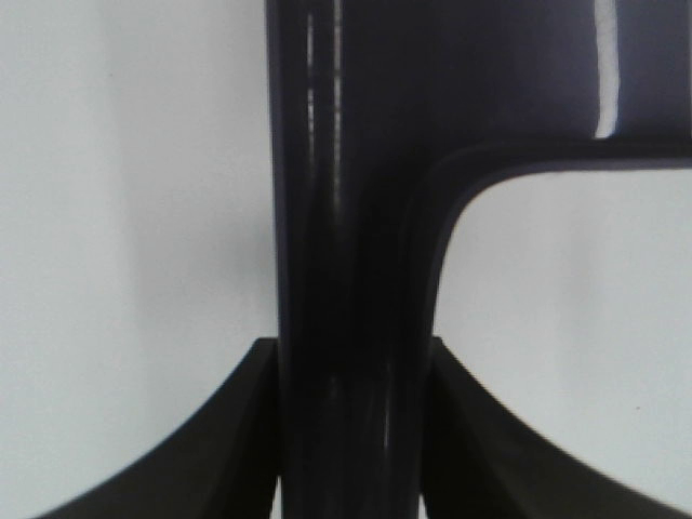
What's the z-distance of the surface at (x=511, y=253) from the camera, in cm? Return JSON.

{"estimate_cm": 21.0}

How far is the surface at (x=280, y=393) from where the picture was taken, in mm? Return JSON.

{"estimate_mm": 111}

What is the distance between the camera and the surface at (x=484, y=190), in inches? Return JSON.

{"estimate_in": 8.0}

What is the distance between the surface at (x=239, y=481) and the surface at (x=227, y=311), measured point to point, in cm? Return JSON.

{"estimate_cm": 13.2}

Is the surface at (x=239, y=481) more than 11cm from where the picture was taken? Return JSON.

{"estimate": false}

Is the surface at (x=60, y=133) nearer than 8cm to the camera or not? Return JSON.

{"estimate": false}

